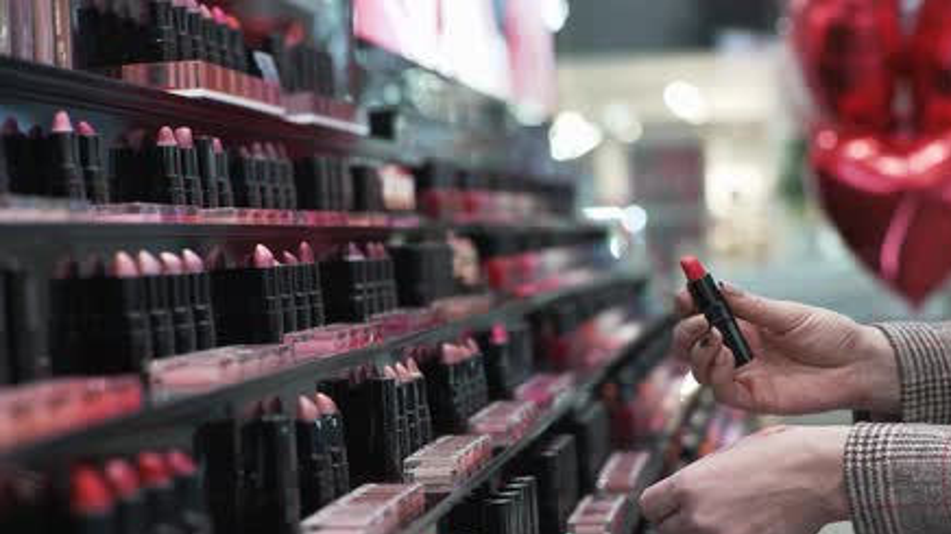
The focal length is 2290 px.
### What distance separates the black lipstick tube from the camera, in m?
1.40

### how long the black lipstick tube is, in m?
0.07

